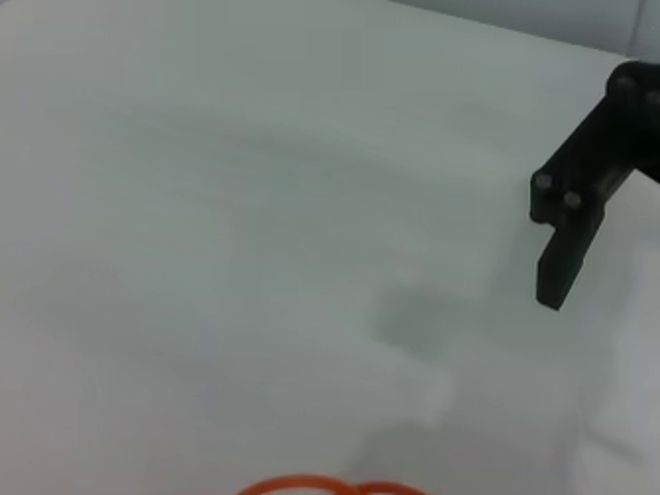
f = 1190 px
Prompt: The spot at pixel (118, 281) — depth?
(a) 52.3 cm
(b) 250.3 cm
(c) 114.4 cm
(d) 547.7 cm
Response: (a)

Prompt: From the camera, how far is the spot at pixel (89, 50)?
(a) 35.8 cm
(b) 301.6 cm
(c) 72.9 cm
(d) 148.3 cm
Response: (c)

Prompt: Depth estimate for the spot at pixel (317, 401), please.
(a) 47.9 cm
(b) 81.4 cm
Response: (a)

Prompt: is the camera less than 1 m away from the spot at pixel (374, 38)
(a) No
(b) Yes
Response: (b)

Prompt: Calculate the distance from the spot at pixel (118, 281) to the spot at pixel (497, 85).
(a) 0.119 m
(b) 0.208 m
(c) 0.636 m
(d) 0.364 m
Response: (d)

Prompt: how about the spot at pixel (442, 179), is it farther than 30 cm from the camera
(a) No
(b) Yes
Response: (b)

